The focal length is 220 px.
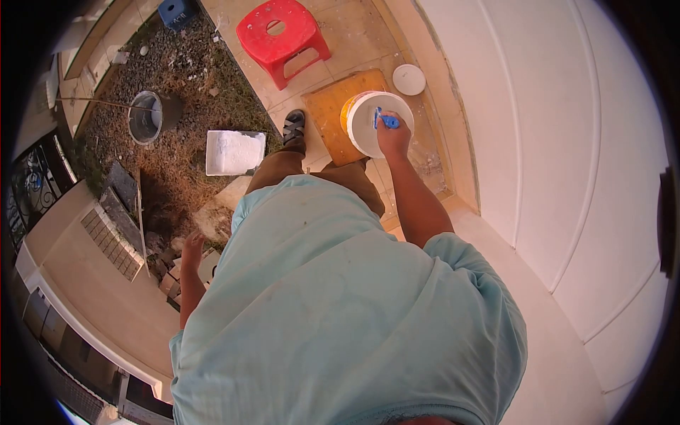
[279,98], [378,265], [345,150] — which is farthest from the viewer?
[279,98]

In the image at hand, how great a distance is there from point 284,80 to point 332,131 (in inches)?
16.84

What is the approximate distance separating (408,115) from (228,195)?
3.946 ft

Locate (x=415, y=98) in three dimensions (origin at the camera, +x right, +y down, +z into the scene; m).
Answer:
(0.415, -0.686, 1.028)

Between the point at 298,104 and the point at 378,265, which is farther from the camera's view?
the point at 298,104

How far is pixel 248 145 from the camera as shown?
3.745ft

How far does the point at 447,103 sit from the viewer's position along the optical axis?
853mm

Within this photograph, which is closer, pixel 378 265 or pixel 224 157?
pixel 378 265

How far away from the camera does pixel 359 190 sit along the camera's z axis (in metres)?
0.582

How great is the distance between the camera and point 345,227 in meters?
0.262

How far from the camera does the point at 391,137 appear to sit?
1.519 ft

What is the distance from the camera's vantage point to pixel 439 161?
1.278 meters

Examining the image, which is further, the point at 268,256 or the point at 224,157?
the point at 224,157

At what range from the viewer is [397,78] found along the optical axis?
37.30 inches

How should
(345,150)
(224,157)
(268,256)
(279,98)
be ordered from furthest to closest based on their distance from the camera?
(224,157)
(279,98)
(345,150)
(268,256)

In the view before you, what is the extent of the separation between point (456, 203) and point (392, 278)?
1328mm

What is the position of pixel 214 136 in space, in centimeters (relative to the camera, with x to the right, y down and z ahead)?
(-75.1, -50.2, 106.6)

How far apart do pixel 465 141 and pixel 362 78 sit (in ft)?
2.041

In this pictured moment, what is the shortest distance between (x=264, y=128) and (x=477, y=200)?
4.217 feet

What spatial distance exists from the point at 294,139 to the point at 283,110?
0.174 meters

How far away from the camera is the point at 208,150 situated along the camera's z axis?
3.456 ft

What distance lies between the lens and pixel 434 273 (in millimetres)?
191

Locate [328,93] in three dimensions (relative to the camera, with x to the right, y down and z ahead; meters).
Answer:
(-0.041, -0.411, 0.619)
